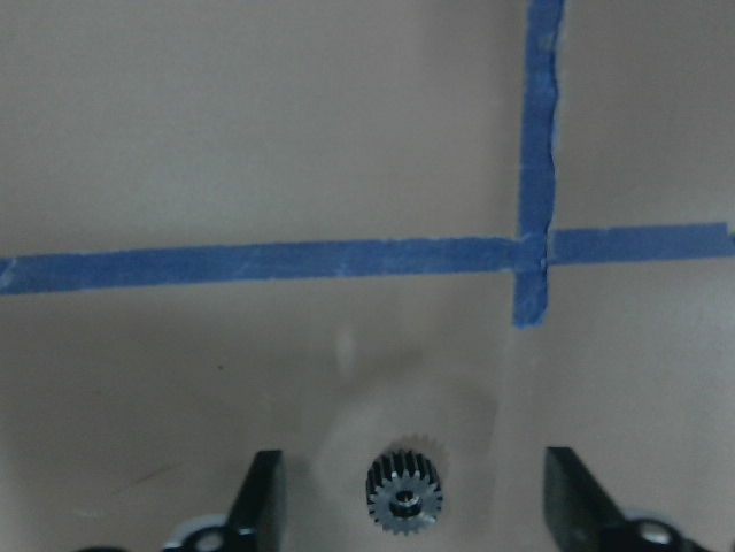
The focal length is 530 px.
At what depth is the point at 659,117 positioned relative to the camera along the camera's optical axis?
13.9 cm

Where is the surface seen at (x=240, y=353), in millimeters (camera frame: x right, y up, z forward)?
(-36, -21, 148)

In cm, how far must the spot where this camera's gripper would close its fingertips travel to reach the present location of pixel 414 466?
0.6

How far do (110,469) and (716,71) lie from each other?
19.8 cm

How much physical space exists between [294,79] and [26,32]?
0.208 ft

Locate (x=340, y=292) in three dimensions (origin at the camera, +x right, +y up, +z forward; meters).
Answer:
(-0.008, -0.004, 0.146)

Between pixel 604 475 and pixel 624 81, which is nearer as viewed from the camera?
pixel 624 81

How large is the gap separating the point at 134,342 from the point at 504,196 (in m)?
0.108

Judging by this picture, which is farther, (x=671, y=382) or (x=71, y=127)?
(x=671, y=382)

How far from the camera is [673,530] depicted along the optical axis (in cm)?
10.6

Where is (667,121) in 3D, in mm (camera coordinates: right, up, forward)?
(78, 41, 139)

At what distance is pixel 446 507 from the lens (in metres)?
0.165

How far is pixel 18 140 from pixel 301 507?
4.98 inches

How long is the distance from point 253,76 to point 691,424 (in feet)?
0.531

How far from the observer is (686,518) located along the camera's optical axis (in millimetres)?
172

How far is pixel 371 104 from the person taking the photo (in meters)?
0.134

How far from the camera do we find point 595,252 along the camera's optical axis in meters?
0.147

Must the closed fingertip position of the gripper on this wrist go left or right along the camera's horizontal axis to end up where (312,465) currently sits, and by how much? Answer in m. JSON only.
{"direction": "left", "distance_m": 0.030}

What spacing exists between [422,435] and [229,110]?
105 mm

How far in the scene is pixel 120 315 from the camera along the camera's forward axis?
0.471 ft

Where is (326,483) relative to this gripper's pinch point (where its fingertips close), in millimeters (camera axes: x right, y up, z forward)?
(-26, -4, 0)

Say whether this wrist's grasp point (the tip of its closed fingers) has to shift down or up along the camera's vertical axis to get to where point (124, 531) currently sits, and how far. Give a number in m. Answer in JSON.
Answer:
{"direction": "down", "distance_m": 0.019}

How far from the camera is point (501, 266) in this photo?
147 mm

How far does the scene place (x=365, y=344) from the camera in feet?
0.492
